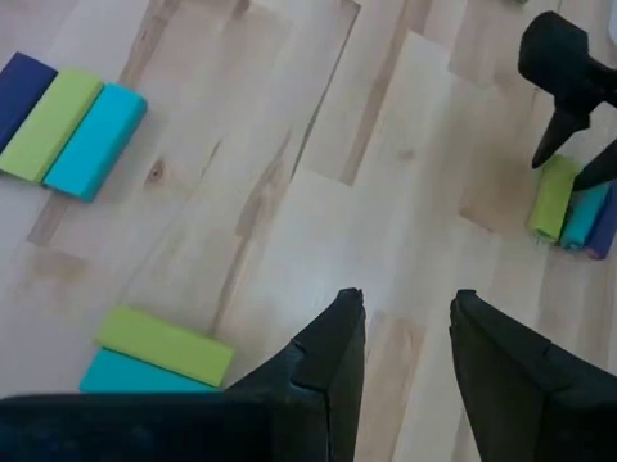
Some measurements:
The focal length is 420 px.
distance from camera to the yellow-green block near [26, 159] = 24.1 cm
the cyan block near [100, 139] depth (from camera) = 25.5 cm
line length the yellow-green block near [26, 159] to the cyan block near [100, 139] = 4.0 cm
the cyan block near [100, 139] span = 7.5 cm
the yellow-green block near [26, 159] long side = 7.6 cm
